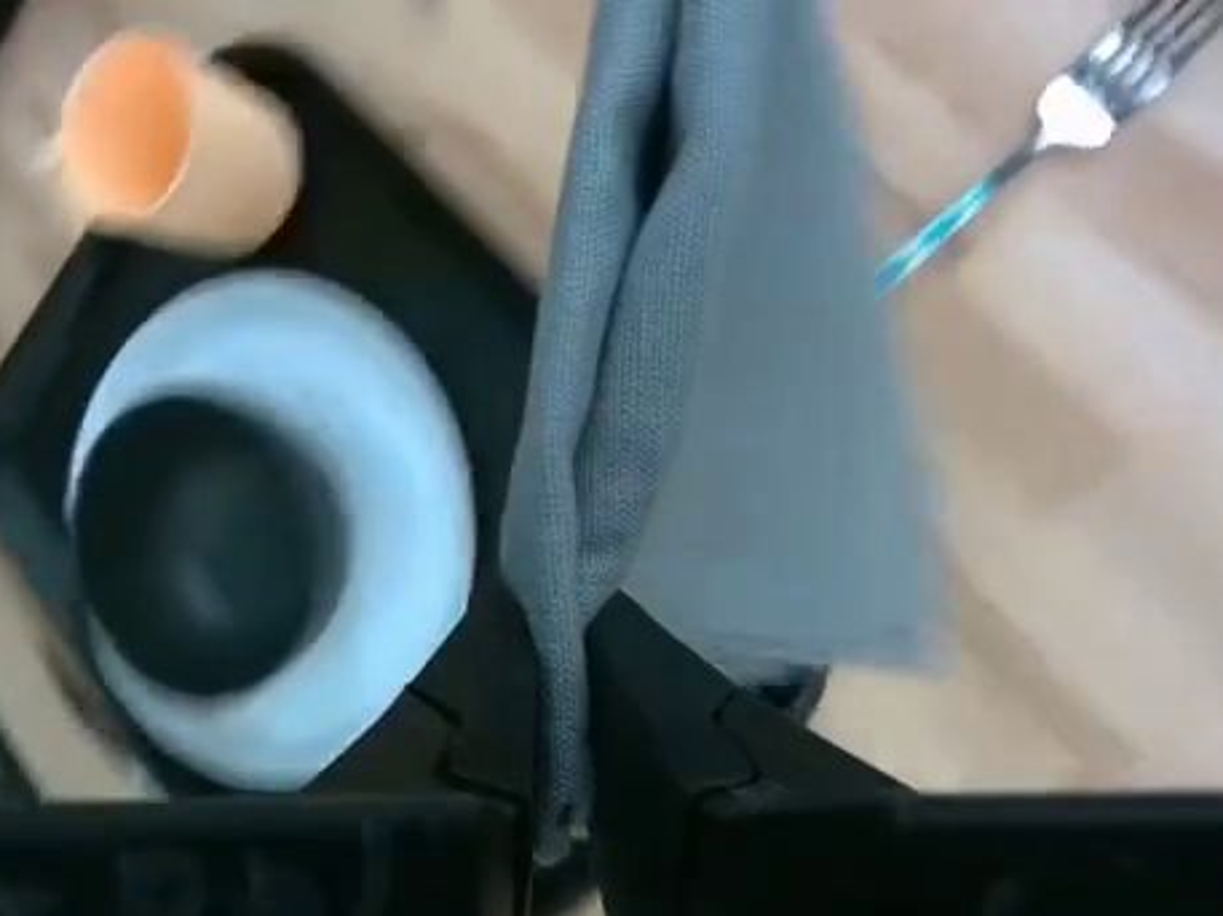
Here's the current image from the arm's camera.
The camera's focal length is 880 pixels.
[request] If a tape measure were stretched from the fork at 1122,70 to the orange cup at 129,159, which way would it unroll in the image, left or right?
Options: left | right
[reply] left
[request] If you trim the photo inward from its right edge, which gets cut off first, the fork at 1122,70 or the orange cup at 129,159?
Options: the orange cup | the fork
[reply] the fork
